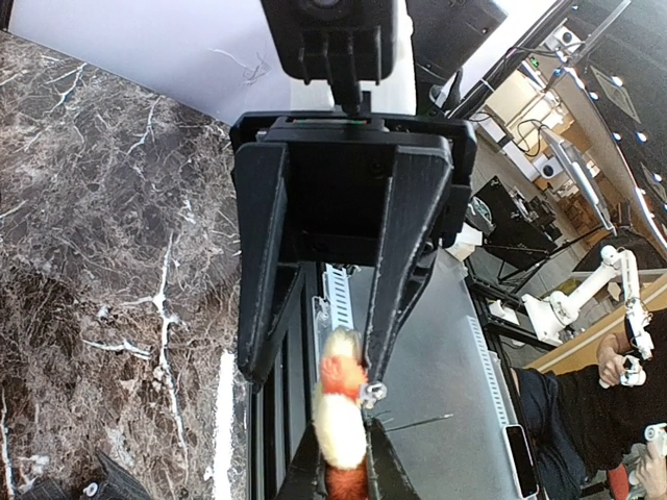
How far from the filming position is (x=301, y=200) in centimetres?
14.1

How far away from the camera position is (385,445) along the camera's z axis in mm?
77

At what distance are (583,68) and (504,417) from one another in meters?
5.345

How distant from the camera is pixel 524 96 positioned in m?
4.034

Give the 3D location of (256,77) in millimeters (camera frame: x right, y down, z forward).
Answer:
(-142, -334, 641)

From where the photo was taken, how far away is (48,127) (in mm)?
385

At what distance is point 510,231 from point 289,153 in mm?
3452

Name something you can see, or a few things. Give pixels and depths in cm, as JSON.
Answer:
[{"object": "brooch", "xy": [372, 395], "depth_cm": 8.3}]

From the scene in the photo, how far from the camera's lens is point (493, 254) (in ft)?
10.595

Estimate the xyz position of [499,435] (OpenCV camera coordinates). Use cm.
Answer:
(31.6, 34.9, 54.8)

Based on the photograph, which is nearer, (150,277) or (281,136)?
(281,136)

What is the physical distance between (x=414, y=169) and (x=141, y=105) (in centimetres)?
59.4

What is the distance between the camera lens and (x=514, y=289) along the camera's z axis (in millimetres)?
2936

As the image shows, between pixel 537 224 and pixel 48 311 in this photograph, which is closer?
pixel 48 311

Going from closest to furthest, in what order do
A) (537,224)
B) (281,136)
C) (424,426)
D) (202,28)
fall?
1. (281,136)
2. (424,426)
3. (202,28)
4. (537,224)

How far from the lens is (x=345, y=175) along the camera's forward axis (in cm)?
13.3

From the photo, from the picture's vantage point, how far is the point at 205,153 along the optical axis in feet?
1.839

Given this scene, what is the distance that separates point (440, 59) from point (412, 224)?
0.389 ft
